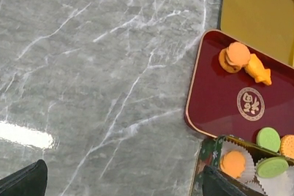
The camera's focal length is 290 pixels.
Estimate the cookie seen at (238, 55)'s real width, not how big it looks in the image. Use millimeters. Something like 40 mm.
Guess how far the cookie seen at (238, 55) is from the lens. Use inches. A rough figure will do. About 17 in.
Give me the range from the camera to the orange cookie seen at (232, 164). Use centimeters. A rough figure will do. 41 cm from the camera.
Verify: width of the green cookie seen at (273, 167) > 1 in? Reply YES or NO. YES
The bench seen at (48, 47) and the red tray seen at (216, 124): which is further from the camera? Looks like the red tray.
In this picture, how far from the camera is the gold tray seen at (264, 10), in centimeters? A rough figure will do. Somewhere near 51 cm.
